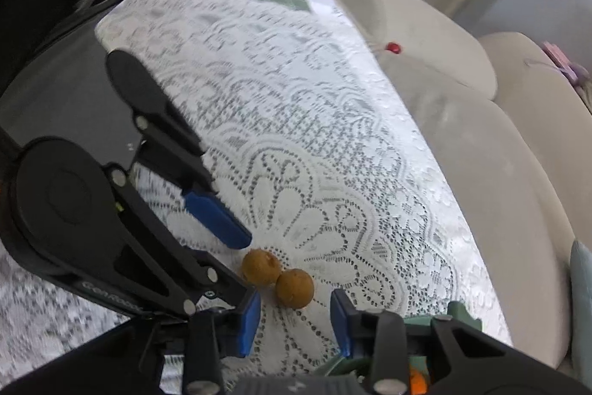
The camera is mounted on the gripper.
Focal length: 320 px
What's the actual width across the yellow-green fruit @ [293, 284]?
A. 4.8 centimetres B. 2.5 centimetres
B
